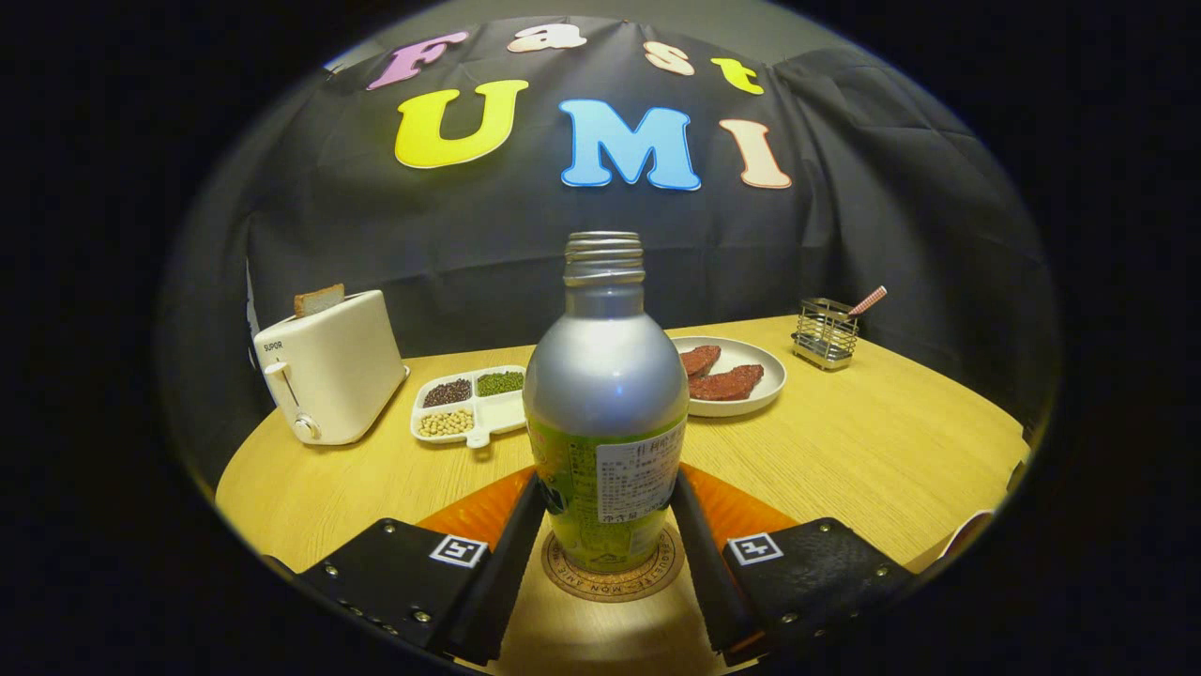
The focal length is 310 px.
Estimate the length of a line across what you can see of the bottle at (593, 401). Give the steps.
Physical size ≈ 5.4 cm
Edge pixels: (525, 409), (687, 392)
Size in pixels = √((687 − 525)² + (409 − 392)²) = 163 px
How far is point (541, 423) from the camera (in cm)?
9.5
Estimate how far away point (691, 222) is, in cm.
62.4
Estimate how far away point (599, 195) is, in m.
0.548
